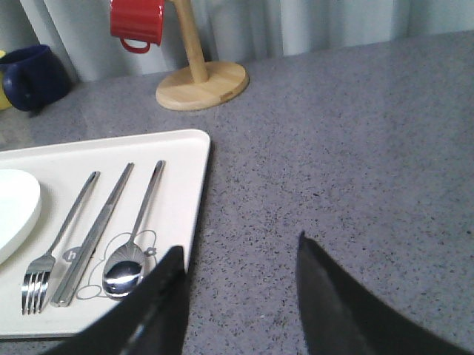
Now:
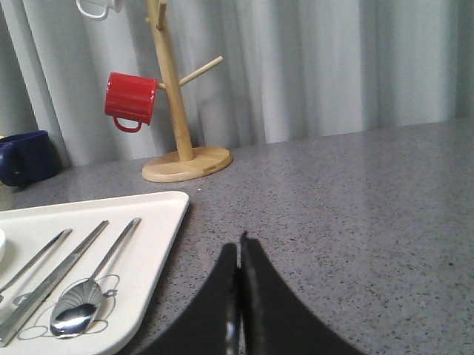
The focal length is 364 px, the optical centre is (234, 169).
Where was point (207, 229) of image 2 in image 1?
[231, 177]
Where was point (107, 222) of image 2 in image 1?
[132, 164]
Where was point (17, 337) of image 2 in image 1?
[76, 296]
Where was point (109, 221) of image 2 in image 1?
[134, 163]
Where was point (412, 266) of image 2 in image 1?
[432, 233]
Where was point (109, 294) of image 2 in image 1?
[150, 253]
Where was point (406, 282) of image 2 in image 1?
[424, 251]
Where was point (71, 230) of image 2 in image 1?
[99, 173]
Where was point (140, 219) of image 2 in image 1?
[164, 162]
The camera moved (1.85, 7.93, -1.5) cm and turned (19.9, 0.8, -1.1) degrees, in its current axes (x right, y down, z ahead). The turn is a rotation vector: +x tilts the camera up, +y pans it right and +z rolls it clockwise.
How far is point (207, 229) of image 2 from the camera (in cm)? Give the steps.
Match in image 1: (231, 177)
Lens distortion: small
Without the rotation = (231, 177) rotated by (-19.9, -0.8, 1.1) degrees = (224, 310)
Shift in y = 310 - 229 = 81 px
Pixels from centre = 310 - 169 = 141 px
Depth = (focal length * move down - pixels from centre * move ahead) / shift = (364 * 7.93 - 141 * (-1.5)) / 81 = (2886.52 - (-211.5)) / 81 = 3098.02 / 81 = 38.2 cm
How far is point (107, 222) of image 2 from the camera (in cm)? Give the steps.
Match in image 1: (132, 164)
Lens distortion: small
Without the rotation = (132, 164) rotated by (-19.9, -0.8, 1.1) degrees = (119, 293)
Shift in y = 293 - 222 = 71 px
Pixels from centre = 293 - 169 = 124 px
Depth = (focal length * move down - pixels from centre * move ahead) / shift = (364 * 7.93 - 124 * (-1.5)) / 71 = (2886.52 - (-186)) / 71 = 3072.52 / 71 = 43.3 cm
